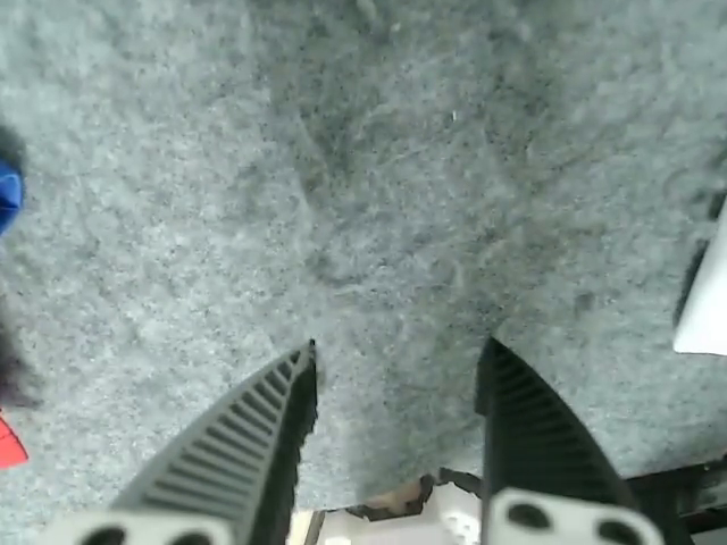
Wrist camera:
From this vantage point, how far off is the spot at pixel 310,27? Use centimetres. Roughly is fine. 13 centimetres
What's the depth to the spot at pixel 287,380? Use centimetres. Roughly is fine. 11 centimetres
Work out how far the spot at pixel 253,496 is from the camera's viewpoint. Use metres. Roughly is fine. 0.08 metres
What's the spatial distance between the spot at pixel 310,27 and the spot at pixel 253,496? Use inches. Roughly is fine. 4 inches
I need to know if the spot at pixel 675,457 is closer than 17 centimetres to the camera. no
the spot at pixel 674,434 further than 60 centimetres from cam no
